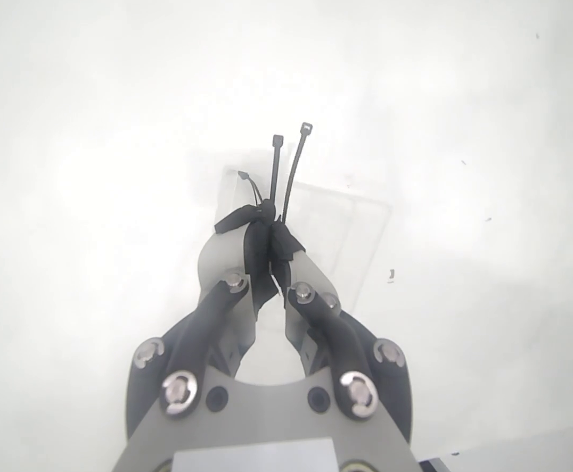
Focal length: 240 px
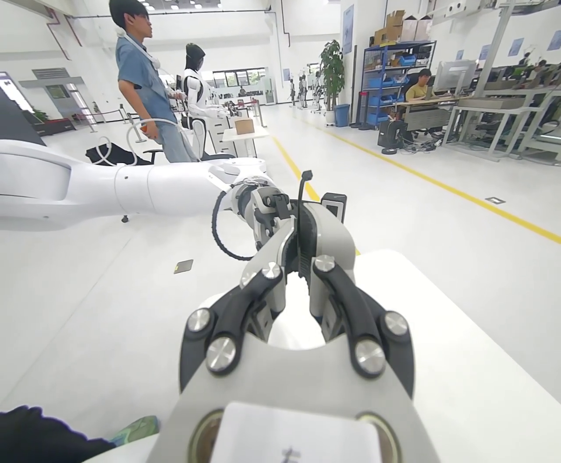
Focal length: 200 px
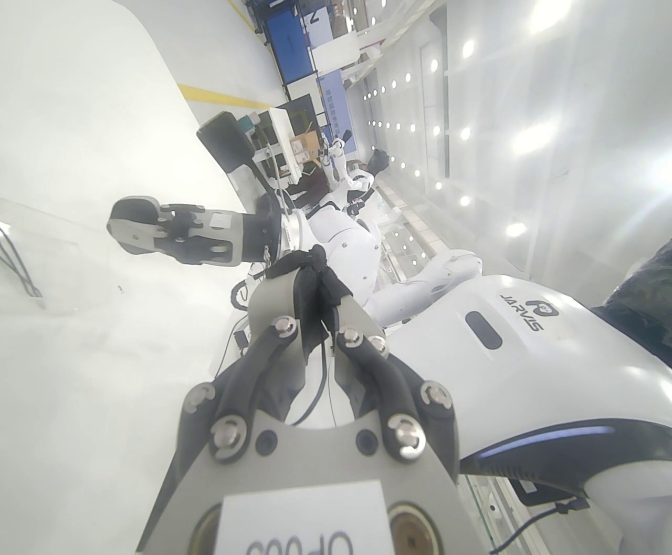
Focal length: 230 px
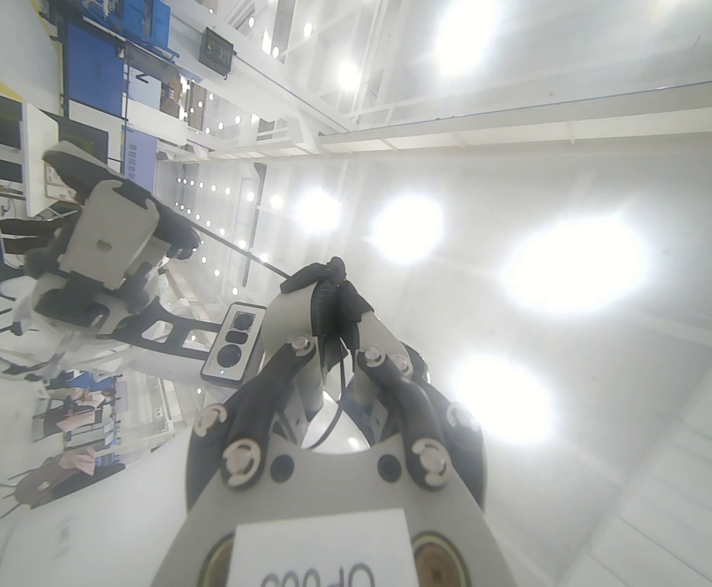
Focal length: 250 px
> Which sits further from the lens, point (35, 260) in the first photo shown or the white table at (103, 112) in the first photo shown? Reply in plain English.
Farther: point (35, 260) in the first photo shown
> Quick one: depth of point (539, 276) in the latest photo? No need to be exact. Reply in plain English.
3215 millimetres from the camera.
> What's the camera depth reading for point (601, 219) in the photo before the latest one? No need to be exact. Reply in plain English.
About 2858 millimetres from the camera.
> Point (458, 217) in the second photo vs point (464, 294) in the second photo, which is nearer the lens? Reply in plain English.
Point (464, 294) in the second photo, by the look of it.
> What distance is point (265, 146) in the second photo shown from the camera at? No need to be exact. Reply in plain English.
Roughly 4323 millimetres from the viewpoint.
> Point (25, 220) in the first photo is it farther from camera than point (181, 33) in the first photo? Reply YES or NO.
YES
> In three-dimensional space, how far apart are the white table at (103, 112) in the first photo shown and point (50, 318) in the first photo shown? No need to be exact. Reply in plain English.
That's roughly 174 millimetres.
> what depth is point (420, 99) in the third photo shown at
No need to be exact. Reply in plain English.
Approximately 5235 millimetres.
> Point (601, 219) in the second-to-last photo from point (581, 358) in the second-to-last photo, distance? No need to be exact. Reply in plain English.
Around 4104 millimetres.
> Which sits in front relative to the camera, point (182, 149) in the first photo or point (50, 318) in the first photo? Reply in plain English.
I'd say point (182, 149) in the first photo.
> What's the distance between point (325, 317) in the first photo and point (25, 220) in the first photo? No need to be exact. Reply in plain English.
Around 227 millimetres, point to point.
